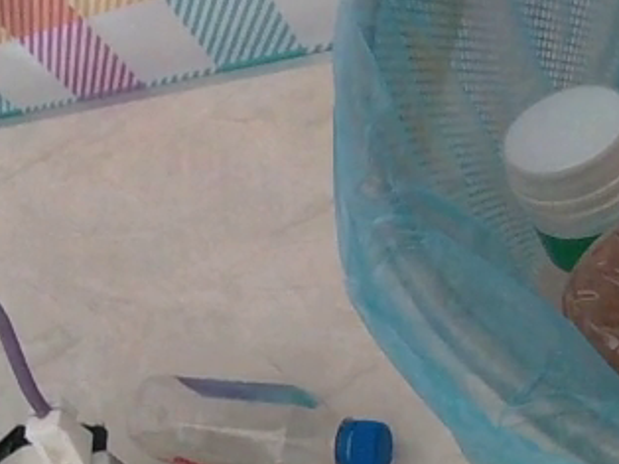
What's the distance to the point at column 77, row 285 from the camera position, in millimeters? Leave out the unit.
637
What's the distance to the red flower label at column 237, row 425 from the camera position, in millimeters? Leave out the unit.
445
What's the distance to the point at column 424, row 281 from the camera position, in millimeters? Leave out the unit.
168
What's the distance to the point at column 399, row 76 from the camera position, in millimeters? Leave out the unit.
210
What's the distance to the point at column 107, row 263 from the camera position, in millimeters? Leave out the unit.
634
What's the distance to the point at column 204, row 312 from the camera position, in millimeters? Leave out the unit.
561
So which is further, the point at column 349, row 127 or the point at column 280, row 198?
point at column 280, row 198
